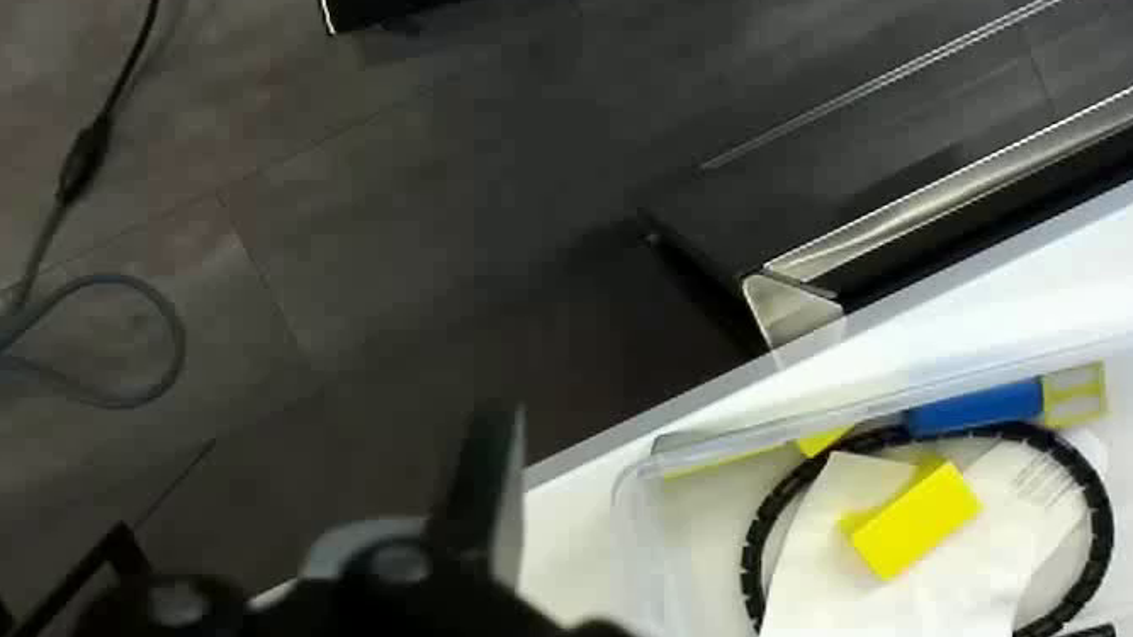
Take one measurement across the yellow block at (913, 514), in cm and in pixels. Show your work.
Physical size ≈ 6.0 cm
Opposite edges: (859, 553), (964, 479)
Size in the image = sqrt((964 - 859)^2 + (553 - 479)^2) = 128 px
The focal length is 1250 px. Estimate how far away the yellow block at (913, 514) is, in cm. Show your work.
Distance from the camera = focal length * physical size / size in the image = 1250 * 6.0 / 128 = 58.6 cm
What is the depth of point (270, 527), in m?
1.150
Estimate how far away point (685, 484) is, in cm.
60.9
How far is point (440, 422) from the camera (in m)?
1.253
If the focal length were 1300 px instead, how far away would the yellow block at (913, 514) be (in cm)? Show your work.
Distance from the camera = focal length * physical size / size in the image = 1300 * 6.0 / 128 = 60.9 cm
